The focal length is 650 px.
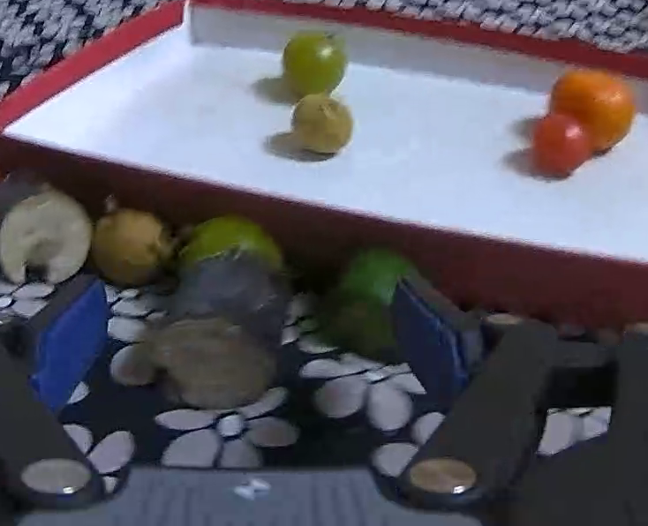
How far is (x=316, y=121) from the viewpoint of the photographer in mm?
285

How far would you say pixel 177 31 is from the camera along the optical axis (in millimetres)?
378

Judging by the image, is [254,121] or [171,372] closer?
[171,372]

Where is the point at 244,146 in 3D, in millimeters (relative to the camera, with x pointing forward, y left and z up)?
(304, 37, 55)

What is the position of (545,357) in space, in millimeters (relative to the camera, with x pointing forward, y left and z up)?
(89, -31, -14)

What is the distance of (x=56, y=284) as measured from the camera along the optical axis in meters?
0.218

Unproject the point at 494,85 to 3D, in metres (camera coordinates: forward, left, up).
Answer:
(0.358, -0.099, 0.098)

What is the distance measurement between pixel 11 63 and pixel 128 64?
10.7 cm

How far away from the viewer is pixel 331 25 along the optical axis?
368 millimetres

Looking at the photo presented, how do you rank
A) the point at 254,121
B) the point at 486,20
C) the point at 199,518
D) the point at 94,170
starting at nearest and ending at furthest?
the point at 199,518
the point at 94,170
the point at 254,121
the point at 486,20

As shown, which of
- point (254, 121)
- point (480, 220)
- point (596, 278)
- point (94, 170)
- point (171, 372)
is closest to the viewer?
point (171, 372)

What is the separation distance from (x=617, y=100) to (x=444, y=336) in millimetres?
229

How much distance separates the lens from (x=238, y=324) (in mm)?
169

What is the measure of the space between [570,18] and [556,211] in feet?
0.980

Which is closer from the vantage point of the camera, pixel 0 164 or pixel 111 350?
pixel 111 350

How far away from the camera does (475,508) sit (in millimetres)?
62

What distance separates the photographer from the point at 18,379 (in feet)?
0.249

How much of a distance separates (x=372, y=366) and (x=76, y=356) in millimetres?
106

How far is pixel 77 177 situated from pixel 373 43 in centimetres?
20.5

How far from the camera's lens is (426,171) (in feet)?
0.950

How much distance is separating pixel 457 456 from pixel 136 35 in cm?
33.3

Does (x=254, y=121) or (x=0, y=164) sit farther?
(x=254, y=121)

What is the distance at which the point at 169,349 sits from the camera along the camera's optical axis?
17.2 centimetres
